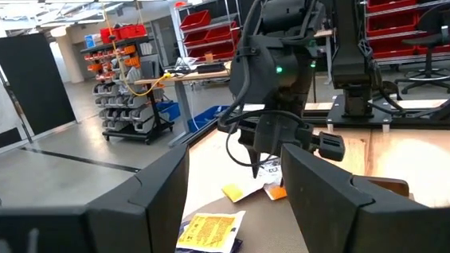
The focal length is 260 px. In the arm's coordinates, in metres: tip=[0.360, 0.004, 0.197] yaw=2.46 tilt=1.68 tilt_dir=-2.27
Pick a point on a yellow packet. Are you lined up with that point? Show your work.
Yellow packet: at (209, 233)
Where the gripper would land if it went straight down: below the image
Gap right in the image ≈ -0.041 m
Gap up in the image ≈ 0.182 m
Image right, in the arm's axes = (cos(yaw), sin(yaw)) = (cos(2.46), sin(2.46)) = (-0.777, 0.630)
Image up, in the arm's axes = (-sin(yaw), cos(yaw)) = (-0.630, -0.777)
Move = gap right × image right + gap up × image up = -0.041 × (-0.777, 0.630) + 0.182 × (-0.630, -0.777) = (-0.083, -0.167) m
Goal = tip + move = (0.360, 0.004) + (-0.083, -0.167) = (0.277, -0.163) m
Length of the move = √((-0.083)² + (-0.167)²) = 0.186 m
Lined up (within 0.02 m)? 0.186 ≥ 0.02, so no
